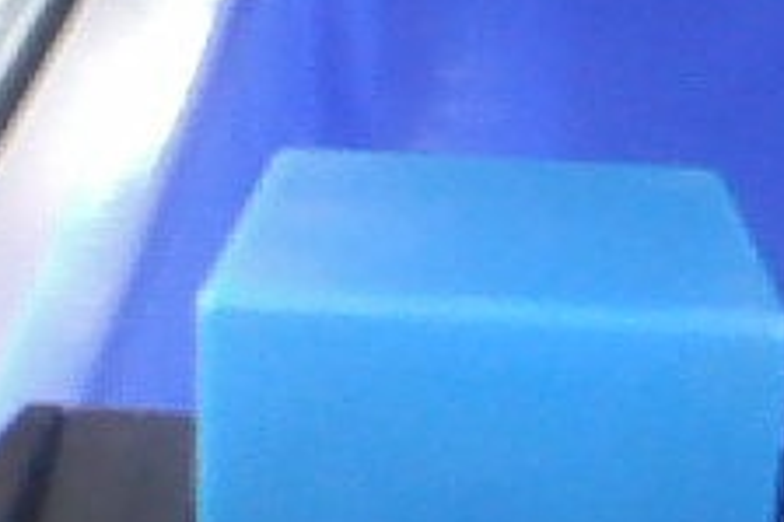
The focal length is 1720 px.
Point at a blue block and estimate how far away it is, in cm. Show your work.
Pixel: (495, 401)
Opposite edges: (202, 478), (772, 505)
Size in the image = √((772 − 202)² + (505 − 478)²) = 571 px
True size ≈ 3.3 cm
Distance = focal length × true size ÷ size in the image = 1720 × 3.3 ÷ 571 = 9.9 cm
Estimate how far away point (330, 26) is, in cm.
59.0
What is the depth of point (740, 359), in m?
0.097
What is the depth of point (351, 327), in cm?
9.7
